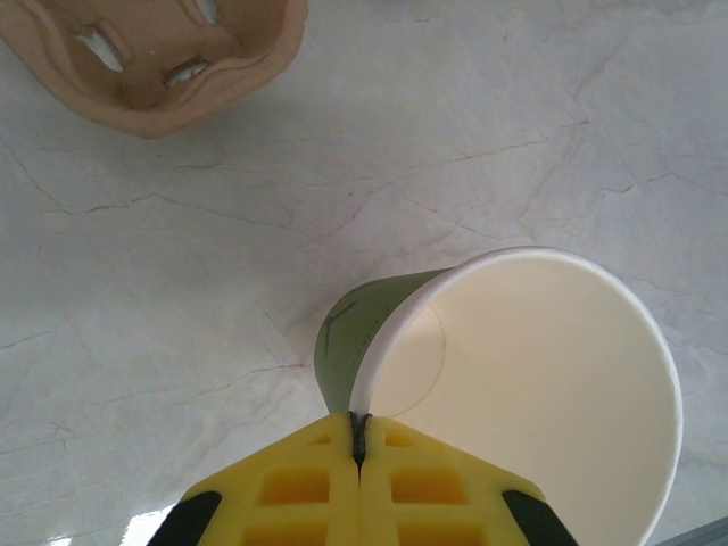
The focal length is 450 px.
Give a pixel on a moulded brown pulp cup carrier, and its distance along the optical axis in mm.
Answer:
(148, 56), 196 mm

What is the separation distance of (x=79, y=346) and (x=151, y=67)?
4.91 inches

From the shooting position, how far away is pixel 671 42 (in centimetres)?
31.9

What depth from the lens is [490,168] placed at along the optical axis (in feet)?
0.851

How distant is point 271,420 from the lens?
209 mm

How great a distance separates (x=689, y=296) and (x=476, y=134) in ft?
0.658

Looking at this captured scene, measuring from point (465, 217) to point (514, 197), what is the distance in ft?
0.122

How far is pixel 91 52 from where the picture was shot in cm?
17.5

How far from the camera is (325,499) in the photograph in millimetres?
73

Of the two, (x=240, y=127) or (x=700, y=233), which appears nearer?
(x=240, y=127)

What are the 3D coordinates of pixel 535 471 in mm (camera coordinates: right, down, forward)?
(58, 64, 145)

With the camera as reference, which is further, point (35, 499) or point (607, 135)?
point (607, 135)

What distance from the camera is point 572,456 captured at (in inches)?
5.40

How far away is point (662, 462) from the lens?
0.117 metres

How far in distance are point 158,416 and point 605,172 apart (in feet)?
0.975

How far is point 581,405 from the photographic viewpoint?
0.139m

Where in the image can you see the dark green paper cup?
[355,332]

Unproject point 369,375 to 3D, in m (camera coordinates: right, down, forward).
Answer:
(0.002, 0.021, 0.091)

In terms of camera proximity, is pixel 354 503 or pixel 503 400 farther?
pixel 503 400
